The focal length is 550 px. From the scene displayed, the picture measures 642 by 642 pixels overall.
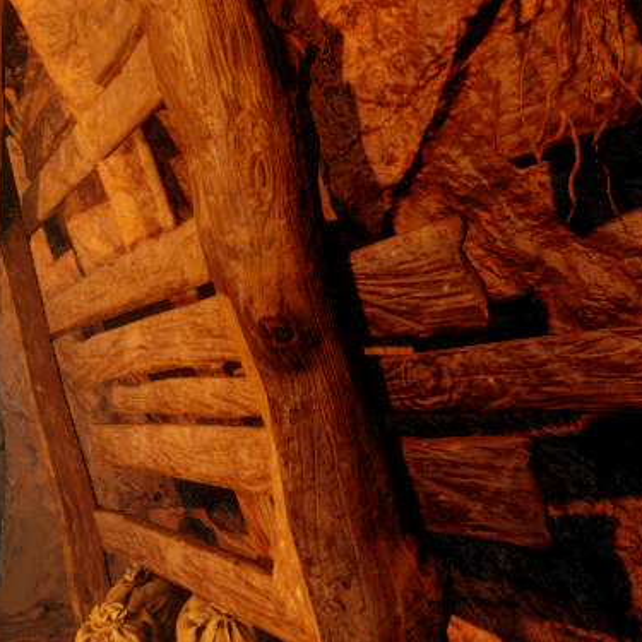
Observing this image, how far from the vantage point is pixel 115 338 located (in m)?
2.64

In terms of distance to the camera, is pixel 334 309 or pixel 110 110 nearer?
pixel 334 309

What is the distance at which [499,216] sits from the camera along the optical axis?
1.47m

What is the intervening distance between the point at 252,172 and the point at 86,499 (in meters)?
2.86

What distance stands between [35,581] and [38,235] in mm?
2974

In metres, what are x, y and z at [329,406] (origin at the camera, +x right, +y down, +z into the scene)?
(0.01, 0.20, 1.34)

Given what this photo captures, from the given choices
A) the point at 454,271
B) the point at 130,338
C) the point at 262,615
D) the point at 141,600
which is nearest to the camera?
the point at 454,271

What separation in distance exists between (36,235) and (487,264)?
3.73 metres

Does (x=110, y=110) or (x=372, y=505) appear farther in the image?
(x=110, y=110)

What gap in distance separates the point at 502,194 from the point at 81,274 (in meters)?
3.16

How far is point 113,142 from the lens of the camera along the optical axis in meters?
2.25

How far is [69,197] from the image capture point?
305 centimetres

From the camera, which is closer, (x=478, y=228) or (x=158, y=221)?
(x=478, y=228)

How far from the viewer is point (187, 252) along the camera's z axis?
198 cm

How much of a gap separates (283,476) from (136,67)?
1.60 meters

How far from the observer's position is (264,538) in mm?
2182

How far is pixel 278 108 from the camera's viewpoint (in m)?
1.31

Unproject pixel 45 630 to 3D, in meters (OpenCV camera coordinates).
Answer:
(-2.14, 2.38, 4.19)

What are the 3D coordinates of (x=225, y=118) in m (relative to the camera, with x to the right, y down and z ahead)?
(-0.24, -0.50, 1.28)

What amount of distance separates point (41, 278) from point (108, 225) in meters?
1.60

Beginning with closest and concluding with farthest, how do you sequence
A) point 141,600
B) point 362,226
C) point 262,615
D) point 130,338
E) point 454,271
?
point 454,271
point 362,226
point 262,615
point 130,338
point 141,600

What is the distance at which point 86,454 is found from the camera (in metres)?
4.50

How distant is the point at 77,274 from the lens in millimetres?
3780
